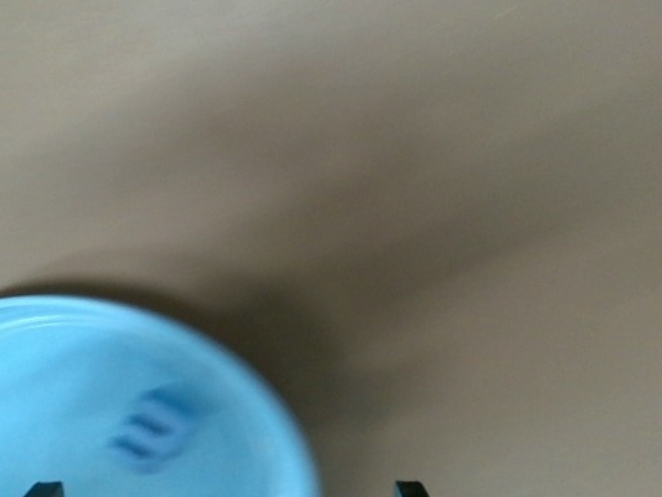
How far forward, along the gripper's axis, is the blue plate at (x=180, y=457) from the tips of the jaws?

Roughly 0.075 m.

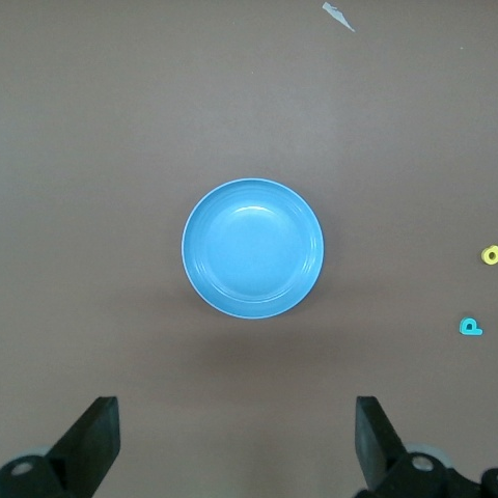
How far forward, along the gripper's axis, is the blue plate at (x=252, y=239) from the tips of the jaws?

Roughly 0.417 m.

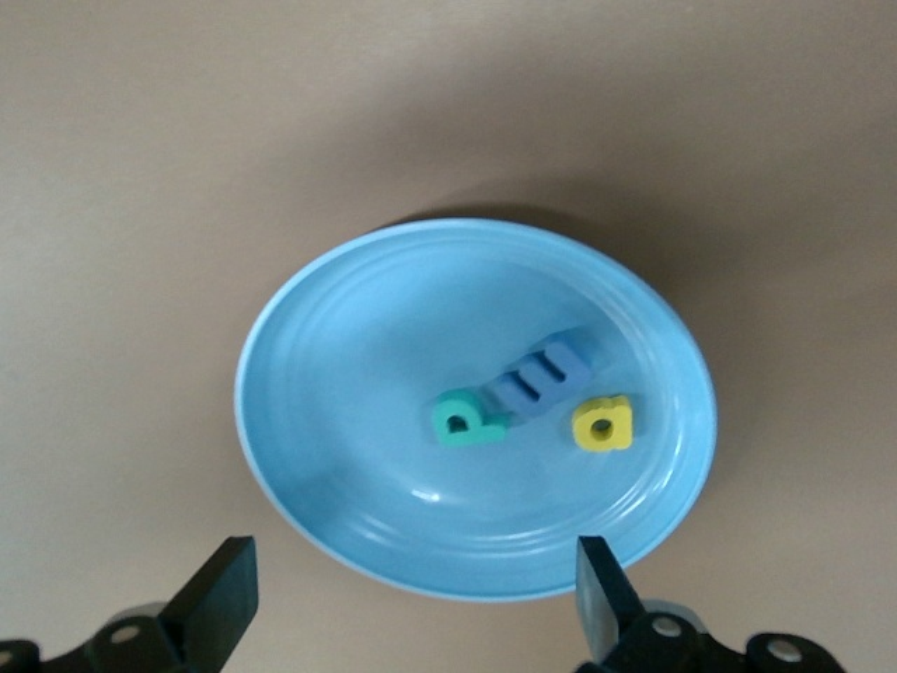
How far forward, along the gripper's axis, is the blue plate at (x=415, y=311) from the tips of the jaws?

Roughly 0.060 m.

